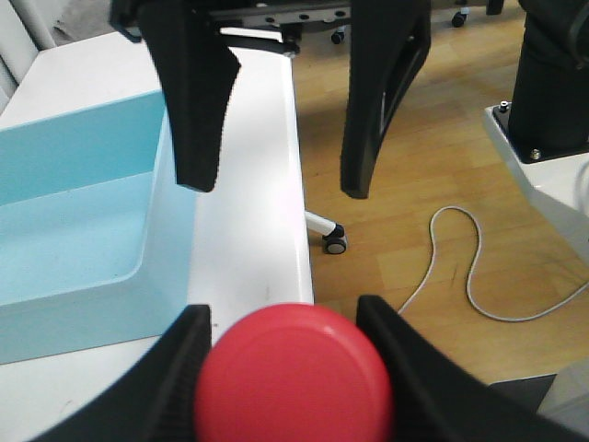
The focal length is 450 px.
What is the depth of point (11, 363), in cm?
41.3
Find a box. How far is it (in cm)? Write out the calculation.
Location: (97, 216)
Endpoints: (97, 107), (97, 345)
Size in the image = 345 − 107 = 238 px
Real size ≈ 24.6 cm
Distance from the camera = focal length × real size ÷ size in the image = 450 × 24.6 ÷ 238 = 46.5 cm
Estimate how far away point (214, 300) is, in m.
0.409
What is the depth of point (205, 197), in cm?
49.7
